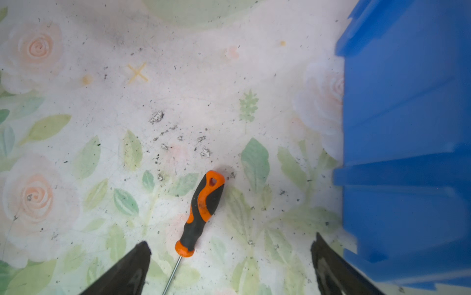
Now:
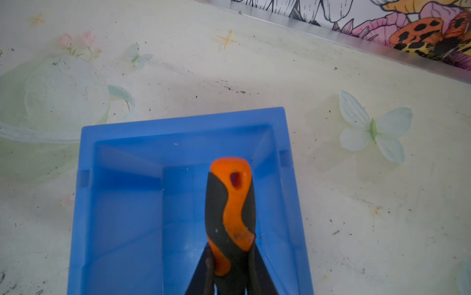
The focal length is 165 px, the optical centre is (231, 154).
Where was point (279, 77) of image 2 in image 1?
out of view
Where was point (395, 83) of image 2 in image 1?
out of view
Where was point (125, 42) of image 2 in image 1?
out of view
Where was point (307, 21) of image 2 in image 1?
out of view
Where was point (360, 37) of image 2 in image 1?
out of view
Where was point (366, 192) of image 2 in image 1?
out of view
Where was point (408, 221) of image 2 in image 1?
out of view
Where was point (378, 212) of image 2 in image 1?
out of view
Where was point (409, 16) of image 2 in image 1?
out of view
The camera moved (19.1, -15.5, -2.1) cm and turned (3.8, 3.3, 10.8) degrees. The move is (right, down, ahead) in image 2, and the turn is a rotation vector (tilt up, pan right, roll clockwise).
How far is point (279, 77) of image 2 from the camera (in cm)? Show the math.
Match in image 1: out of view, so can't triangulate
Depth by eye: about 25.0 cm
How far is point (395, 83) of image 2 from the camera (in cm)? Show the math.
Match in image 1: out of view, so can't triangulate
Depth by eye: about 24.4 cm
